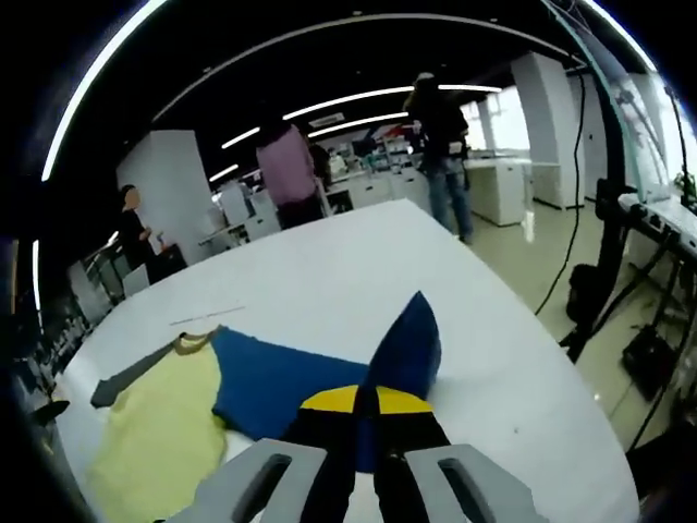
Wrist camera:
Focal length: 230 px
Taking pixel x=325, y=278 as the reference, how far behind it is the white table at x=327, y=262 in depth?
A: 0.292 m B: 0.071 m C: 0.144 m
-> B: 0.071 m
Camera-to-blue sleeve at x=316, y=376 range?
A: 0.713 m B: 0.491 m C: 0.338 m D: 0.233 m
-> D: 0.233 m
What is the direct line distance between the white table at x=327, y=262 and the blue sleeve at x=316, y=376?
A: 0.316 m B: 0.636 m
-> A: 0.316 m
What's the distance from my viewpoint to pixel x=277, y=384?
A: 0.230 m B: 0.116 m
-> A: 0.230 m
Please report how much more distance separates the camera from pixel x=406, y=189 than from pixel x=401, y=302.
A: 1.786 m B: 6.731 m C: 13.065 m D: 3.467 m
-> A: 1.786 m
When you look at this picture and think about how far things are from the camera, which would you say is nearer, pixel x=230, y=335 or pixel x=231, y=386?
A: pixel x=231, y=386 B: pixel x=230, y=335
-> A: pixel x=231, y=386
